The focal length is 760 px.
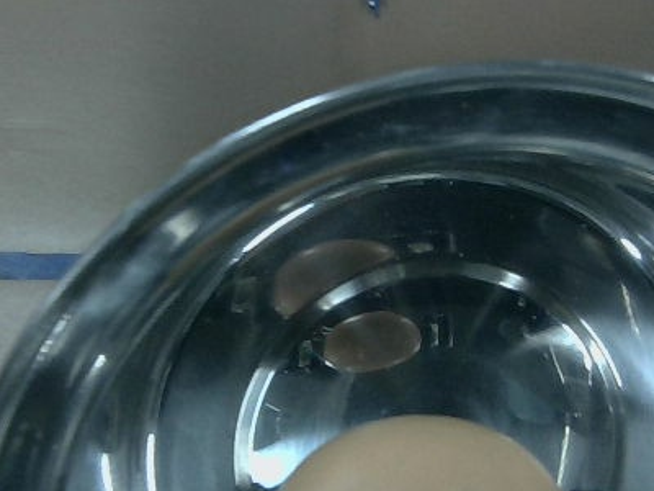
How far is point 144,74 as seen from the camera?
0.918 ft

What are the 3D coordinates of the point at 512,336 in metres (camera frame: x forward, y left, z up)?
(0.247, -0.061, -0.030)

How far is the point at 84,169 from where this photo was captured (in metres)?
0.28

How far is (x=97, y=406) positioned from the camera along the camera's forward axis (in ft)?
0.56

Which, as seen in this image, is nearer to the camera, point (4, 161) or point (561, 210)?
point (561, 210)

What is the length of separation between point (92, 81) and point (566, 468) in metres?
0.21

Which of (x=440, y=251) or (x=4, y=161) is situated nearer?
(x=440, y=251)

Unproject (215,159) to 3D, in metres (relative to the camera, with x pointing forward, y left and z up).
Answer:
(0.154, 0.022, 0.017)

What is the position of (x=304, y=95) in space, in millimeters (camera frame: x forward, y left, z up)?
(282, 8, 55)

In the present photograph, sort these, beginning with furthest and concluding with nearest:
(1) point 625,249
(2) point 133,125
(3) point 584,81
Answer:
1. (2) point 133,125
2. (1) point 625,249
3. (3) point 584,81

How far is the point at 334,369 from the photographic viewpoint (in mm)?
245

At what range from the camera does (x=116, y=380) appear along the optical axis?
0.18m

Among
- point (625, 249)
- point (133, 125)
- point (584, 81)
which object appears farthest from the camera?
point (133, 125)

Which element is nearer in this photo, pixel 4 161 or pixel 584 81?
pixel 584 81

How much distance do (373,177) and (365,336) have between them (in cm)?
8.6

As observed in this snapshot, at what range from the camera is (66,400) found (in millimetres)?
162

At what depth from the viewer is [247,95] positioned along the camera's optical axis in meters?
0.28

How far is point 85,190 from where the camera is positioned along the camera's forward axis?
0.28 m

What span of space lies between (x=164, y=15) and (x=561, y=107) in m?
0.17

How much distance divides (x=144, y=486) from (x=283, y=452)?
0.05 metres

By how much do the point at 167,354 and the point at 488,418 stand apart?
108 millimetres

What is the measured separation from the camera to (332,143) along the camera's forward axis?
0.16 m

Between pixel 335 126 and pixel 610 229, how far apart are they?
112 mm
